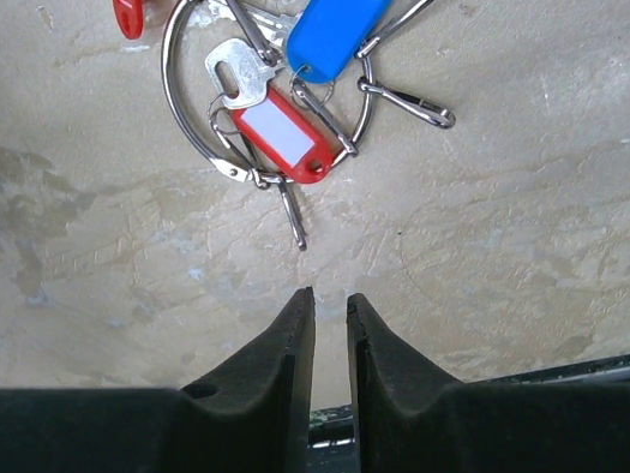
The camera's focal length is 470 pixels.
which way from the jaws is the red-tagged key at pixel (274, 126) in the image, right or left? left
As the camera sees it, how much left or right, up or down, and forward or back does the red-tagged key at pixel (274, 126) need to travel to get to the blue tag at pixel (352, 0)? right by 1.2 inches, up by 1.3 inches, back by 1.4 inches
